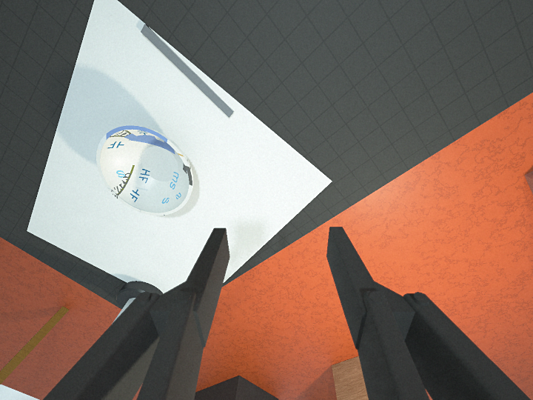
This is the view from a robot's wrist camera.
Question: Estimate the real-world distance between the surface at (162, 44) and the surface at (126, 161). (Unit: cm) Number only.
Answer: 14.8

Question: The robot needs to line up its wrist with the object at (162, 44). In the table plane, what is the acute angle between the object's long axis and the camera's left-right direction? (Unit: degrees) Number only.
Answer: 44

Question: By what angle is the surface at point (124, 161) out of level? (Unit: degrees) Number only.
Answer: 45

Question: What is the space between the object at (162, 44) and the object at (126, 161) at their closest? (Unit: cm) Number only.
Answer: 6.5

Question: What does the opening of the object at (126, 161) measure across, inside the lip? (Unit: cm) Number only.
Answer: 10.9

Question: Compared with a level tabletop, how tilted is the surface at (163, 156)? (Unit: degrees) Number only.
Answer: 0

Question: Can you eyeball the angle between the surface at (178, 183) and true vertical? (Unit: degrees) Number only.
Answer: 50

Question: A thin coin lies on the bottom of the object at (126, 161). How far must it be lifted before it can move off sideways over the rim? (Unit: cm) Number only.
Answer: 3.7

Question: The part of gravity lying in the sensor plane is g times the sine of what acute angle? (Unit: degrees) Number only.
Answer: 29

